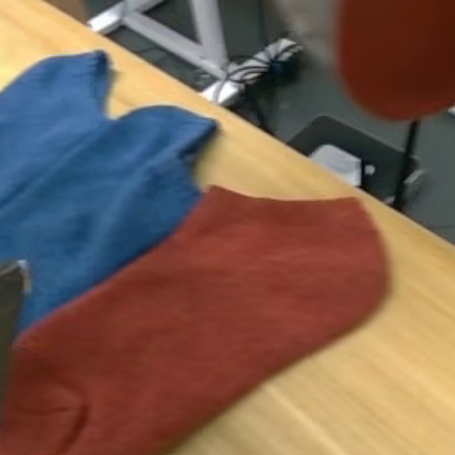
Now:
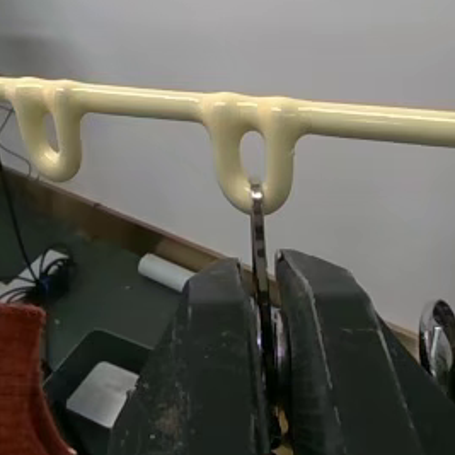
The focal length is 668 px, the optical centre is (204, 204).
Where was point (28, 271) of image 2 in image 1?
[263, 53]
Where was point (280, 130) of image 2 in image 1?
out of view
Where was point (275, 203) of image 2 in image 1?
moved
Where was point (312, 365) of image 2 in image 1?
on the gripper
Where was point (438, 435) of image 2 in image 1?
on the gripper
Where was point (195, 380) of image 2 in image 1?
on the gripper
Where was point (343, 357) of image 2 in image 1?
on the gripper
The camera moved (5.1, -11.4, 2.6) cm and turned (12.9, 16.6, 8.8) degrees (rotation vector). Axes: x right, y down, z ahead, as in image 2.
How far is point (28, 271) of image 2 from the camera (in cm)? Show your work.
Match in image 1: (263, 53)
Lens distortion: small
With the camera's turn undone = (263, 53) rotated by (-12.9, -16.6, -8.8) degrees = (56, 213)
Shift in y = 213 - 271 = -58 px
Pixels from centre = 213 - 204 = 9 px
Depth = (focal length · move down - pixels from centre · move ahead) / shift = (668 · (-11.4) - 9 · 2.6) / (-58) = (-7615.2 - 23.4) / (-58) = -7638.6 / (-58) = 131.7 cm
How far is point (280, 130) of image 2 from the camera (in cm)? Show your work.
Match in image 1: out of view, so can't triangulate
Depth by eye ≈ 10.7 cm
